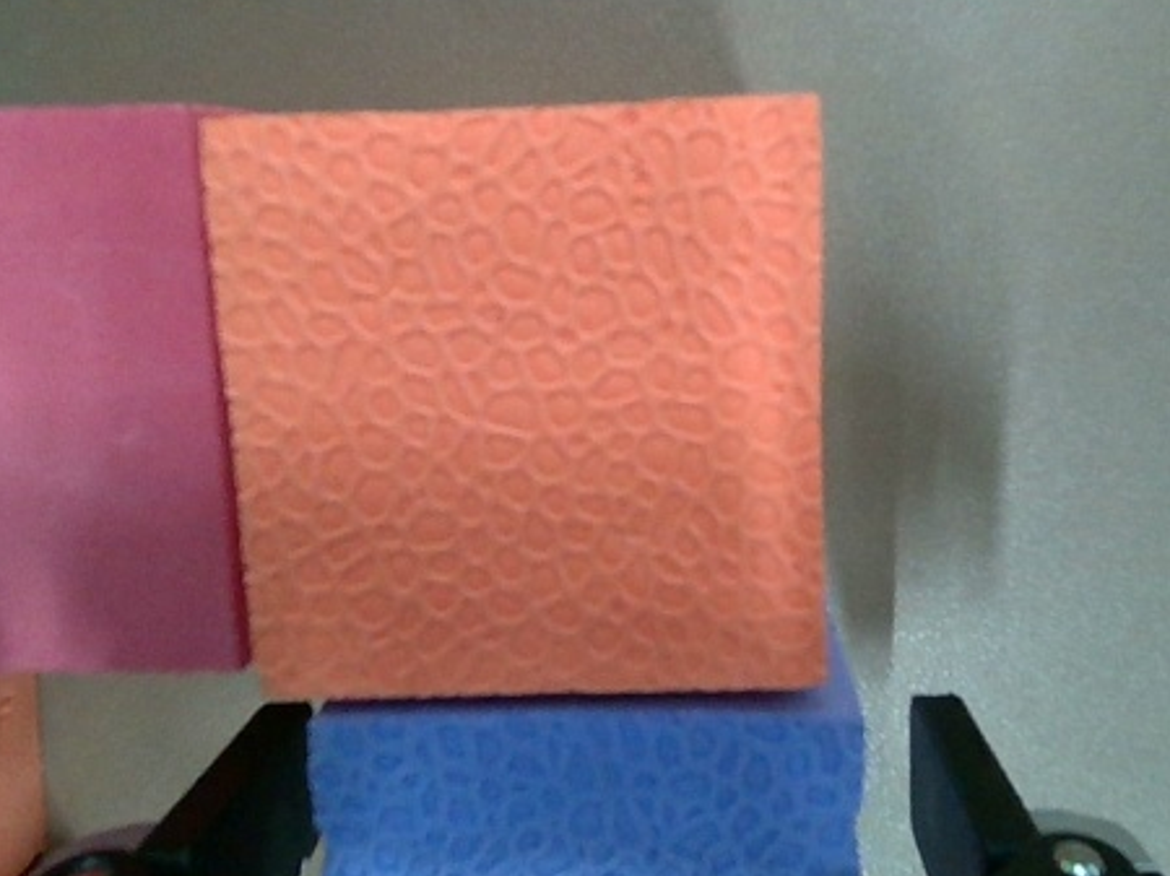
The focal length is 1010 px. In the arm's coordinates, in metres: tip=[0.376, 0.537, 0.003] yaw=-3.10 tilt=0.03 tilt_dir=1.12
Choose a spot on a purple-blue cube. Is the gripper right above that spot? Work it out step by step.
Purple-blue cube: pixel (586, 827)
Going straight down, the gripper lands at: (615, 710)
Offset right in the image ≈ 0.001 m
Offset up in the image ≈ 0.016 m, ignoring height (the point only appears below the landing spot because of the viewpoint)
Image right, in the arm's axes = (cos(yaw), sin(yaw)) = (cos(-3.10), sin(-3.10)) = (-0.999, -0.042)
Image up, in the arm's axes = (-sin(yaw), cos(yaw)) = (0.042, -0.999)
Move = offset right * image right + offset up * image up = 0.001 * (-0.999, -0.042) + 0.016 * (0.042, -0.999) = (0.000, -0.016) m
Goal = tip + move = (0.376, 0.537) + (0.000, -0.016) = (0.376, 0.521) m
Distance to move = sqrt(0.000^2 + (-0.016)^2) = 0.016 m
Lined up (within 0.02 m)? 0.016 < 0.02, so yes
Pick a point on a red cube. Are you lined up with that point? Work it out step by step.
Red cube: pixel (27, 388)
Going straight down, the gripper lands at: (615, 710)
Offset right in the image ≈ -0.054 m
Offset up in the image ≈ 0.064 m
Image right, in the arm's axes = (cos(yaw), sin(yaw)) = (cos(-3.10), sin(-3.10)) = (-0.999, -0.042)
Image up, in the arm's axes = (-sin(yaw), cos(yaw)) = (0.042, -0.999)
Move = offset right * image right + offset up * image up = -0.054 * (-0.999, -0.042) + 0.064 * (0.042, -0.999) = (0.057, -0.062) m
Goal = tip + move = (0.376, 0.537) + (0.057, -0.062) = (0.433, 0.475) m
Distance to move = sqrt(0.057^2 + (-0.062)^2) = 0.084 m
Lined up (within 0.02 m)? 0.084 >= 0.02, so no
